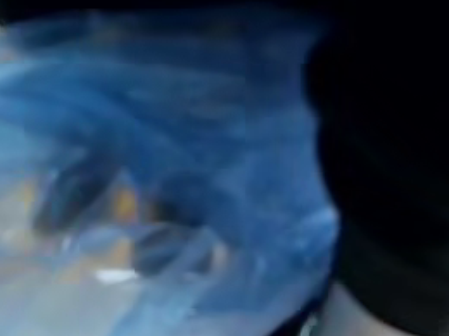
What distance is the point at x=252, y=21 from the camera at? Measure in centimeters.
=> 9.3
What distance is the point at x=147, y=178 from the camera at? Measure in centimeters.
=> 11.1
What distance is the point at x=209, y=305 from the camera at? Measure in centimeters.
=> 10.8
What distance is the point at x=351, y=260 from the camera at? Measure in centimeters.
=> 6.2
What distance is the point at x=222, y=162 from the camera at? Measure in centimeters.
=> 10.4
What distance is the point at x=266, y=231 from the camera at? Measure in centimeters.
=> 10.3
